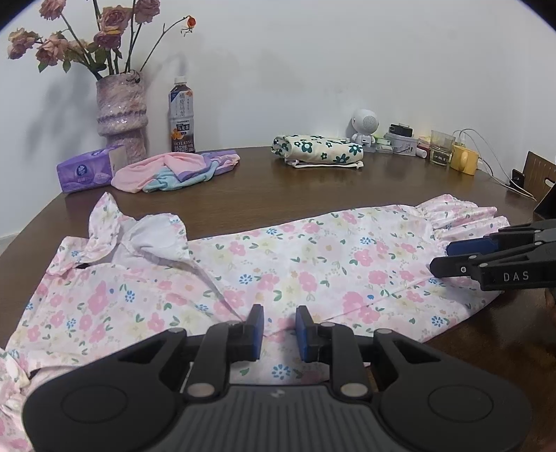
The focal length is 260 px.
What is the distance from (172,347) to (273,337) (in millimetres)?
86

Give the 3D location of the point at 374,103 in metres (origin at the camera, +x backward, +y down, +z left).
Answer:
(-0.759, -0.417, -0.317)

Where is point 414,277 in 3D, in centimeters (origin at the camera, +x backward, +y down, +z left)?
(-20.7, 4.4, -12.3)

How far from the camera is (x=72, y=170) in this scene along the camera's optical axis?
1.292 ft

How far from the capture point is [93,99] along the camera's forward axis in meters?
0.53

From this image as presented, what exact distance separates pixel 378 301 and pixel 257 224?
16.0cm

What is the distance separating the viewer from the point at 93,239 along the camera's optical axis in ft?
0.78

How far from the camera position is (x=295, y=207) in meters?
0.34

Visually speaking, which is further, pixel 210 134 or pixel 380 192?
pixel 210 134

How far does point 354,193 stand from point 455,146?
590 mm

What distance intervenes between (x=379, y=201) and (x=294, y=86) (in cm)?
49.5

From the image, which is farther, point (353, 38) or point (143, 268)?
point (353, 38)

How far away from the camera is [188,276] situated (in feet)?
0.65

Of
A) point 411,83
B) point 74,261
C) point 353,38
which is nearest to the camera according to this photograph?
point 74,261

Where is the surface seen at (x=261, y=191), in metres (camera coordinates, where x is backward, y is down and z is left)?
(-0.387, -0.052, 0.025)

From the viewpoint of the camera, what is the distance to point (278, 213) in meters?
0.32

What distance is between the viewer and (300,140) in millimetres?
509

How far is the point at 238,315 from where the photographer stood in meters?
0.17

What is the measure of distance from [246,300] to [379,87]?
844mm

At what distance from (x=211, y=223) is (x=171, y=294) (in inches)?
5.12

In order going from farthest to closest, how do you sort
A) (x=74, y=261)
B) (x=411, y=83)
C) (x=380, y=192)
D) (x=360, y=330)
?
(x=411, y=83)
(x=380, y=192)
(x=74, y=261)
(x=360, y=330)

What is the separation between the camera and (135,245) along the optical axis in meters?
0.23
